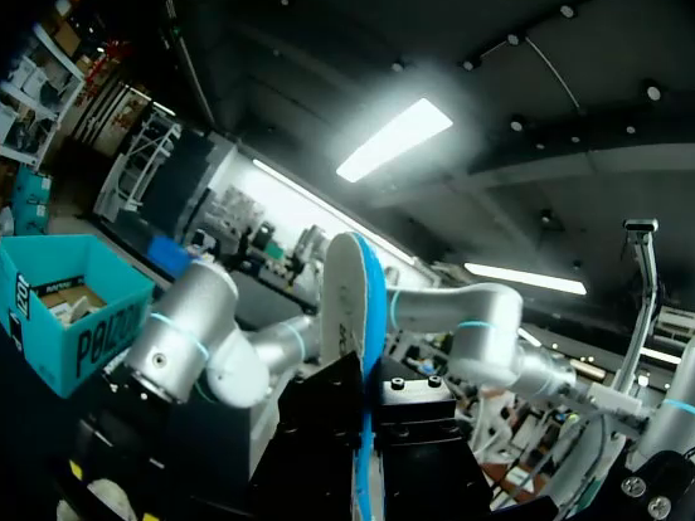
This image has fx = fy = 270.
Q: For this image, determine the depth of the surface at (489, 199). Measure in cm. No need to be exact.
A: 289 cm or so.
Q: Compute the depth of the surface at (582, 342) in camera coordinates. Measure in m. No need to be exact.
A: Maybe 3.67 m.
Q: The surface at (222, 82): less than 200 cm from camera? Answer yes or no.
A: no
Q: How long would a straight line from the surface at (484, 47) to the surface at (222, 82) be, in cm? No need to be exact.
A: Estimated: 388 cm.
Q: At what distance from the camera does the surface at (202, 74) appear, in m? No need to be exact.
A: Around 3.09 m.
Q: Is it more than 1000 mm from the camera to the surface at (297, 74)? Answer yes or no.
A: yes
